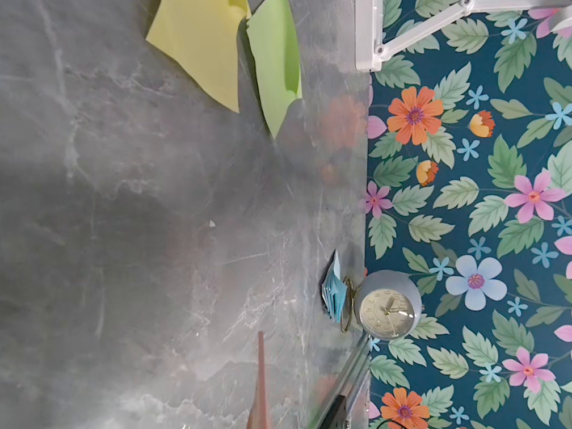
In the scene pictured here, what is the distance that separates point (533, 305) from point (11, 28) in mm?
712

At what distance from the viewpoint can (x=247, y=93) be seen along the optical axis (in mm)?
262

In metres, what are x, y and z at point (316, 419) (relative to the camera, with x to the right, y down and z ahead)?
(0.034, 0.222, 0.421)

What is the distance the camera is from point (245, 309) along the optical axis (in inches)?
10.32

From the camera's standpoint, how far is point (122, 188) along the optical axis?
0.161 m

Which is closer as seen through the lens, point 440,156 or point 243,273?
point 243,273

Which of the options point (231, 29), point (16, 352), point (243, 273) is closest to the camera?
point (16, 352)

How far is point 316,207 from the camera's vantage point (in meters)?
0.402

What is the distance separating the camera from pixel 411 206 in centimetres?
67.3

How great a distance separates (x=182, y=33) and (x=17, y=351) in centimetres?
14.8

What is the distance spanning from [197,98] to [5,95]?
4.02 inches

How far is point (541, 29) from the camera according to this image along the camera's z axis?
1.918 feet

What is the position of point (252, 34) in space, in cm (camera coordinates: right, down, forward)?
(-2.3, -10.9, 26.0)

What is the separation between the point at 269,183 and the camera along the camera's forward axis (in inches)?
11.61

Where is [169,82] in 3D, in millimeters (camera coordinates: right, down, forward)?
(-57, -59, 188)

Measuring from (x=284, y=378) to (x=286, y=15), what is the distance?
0.282 m

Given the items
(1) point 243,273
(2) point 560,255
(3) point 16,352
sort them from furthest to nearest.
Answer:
(2) point 560,255 > (1) point 243,273 > (3) point 16,352

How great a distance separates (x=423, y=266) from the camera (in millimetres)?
674

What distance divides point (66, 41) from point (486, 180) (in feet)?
2.063

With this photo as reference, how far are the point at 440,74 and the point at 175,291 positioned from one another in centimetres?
59.4

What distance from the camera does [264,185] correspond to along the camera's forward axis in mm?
287

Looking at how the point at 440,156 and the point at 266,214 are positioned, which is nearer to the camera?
the point at 266,214

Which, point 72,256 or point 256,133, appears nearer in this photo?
point 72,256
